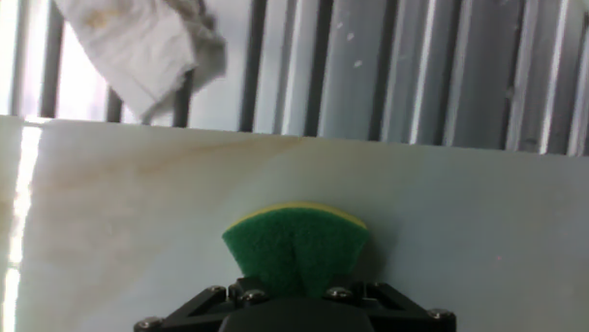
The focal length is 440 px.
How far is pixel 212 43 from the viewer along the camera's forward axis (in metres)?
0.261

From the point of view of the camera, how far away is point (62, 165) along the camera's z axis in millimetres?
263

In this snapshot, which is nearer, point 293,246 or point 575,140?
point 293,246

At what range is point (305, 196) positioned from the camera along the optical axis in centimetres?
26.3

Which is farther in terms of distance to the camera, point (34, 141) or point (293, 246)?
point (34, 141)

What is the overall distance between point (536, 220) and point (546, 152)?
4.2 centimetres

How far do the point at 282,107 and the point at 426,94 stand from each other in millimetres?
87

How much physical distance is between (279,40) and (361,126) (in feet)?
0.234

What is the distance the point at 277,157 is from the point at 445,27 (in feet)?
0.416

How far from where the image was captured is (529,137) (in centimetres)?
26.3

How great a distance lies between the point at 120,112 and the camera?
26.1cm

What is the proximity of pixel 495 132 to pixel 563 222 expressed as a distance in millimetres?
69

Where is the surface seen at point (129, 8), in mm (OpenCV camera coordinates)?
(-90, -86, 242)

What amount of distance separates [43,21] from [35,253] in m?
0.137

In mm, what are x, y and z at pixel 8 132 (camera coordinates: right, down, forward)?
(-168, -20, 262)

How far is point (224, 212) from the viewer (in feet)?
0.865

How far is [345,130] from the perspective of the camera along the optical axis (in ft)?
0.864

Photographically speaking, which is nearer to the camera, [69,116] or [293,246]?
[293,246]

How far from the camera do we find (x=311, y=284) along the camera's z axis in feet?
0.554

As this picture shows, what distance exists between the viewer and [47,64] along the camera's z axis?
0.855 feet

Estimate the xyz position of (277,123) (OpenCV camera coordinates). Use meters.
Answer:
(-0.010, -0.025, 0.264)
